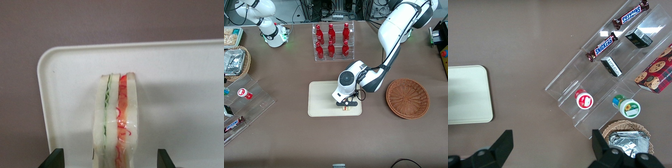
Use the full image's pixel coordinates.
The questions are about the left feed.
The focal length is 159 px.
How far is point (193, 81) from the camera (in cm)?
22.1
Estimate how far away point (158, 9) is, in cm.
20.4
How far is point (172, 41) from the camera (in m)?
0.211
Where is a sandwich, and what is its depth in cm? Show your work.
Pixel: (115, 135)
Endpoints: (92, 133), (138, 135)
Span in the image = √((138 − 92)² + (135 − 133)²) = 46 px
True span ≈ 4.5 cm
Depth = focal length × true span ÷ span in the image = 159 × 4.5 ÷ 46 = 15.6 cm
